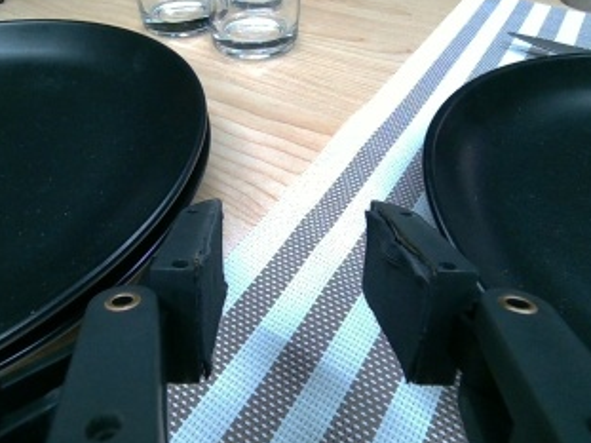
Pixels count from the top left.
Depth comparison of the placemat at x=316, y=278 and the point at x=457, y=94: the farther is the point at x=457, y=94.
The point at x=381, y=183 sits 7.2 in from the camera.
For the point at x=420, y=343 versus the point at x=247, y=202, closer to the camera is the point at x=420, y=343.
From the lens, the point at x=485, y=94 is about 7.5 in away.
